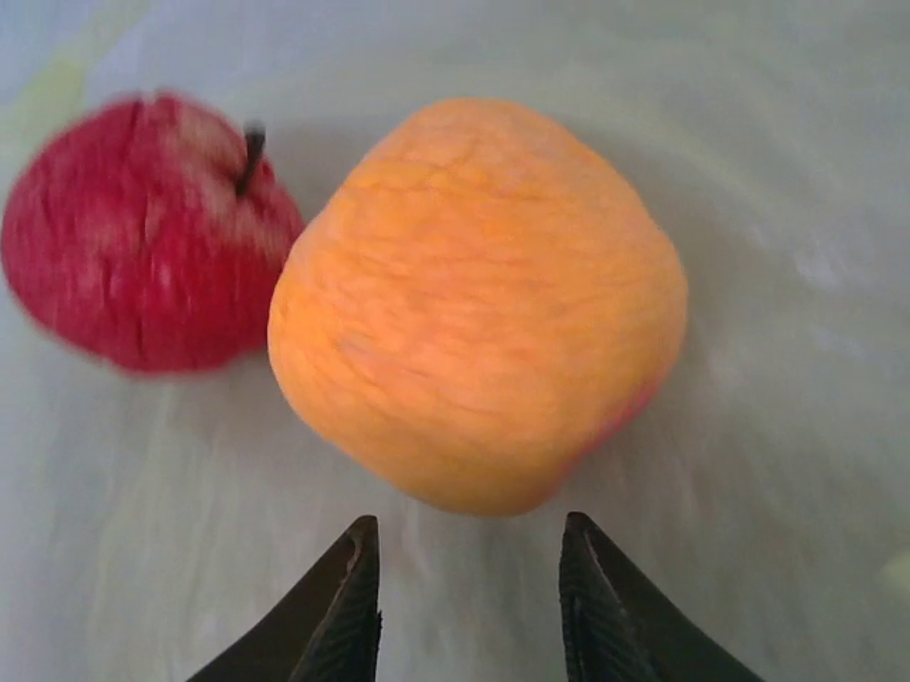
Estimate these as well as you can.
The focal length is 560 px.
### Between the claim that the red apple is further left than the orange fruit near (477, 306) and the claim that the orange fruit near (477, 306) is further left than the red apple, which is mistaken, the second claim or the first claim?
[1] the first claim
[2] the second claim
2

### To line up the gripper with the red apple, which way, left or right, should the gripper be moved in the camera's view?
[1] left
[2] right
1

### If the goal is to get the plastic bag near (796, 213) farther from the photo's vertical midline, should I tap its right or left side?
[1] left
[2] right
1

